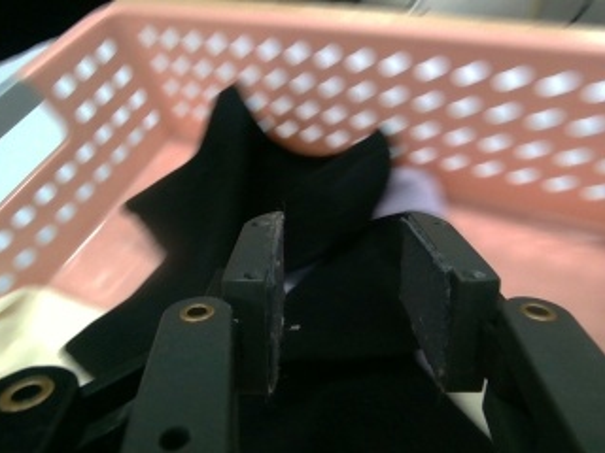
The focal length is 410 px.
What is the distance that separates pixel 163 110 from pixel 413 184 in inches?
6.19

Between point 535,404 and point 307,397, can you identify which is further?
point 307,397

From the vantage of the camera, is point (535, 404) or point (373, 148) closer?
point (535, 404)

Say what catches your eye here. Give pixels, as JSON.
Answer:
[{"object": "black cloth", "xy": [290, 189]}]

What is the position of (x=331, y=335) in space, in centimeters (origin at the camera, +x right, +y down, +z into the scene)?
(1.2, 4.4, 16.8)

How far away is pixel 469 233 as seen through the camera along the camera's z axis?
0.633ft

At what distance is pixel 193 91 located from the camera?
233mm

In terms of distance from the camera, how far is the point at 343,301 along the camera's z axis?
0.175 metres

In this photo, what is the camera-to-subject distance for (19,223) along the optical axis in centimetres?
19.8

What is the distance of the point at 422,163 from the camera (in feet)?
0.649

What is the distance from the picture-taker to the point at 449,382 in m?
0.080

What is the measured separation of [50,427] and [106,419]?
1.2 centimetres

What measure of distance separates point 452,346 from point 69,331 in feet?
0.605

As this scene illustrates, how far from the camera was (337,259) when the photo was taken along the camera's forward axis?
185mm

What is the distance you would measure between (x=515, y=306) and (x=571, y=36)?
0.114m

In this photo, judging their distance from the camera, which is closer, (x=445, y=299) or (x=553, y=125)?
(x=445, y=299)

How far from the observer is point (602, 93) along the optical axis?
0.138 meters

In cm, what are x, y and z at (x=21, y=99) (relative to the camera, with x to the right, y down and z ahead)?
(-12.8, -5.8, 18.9)
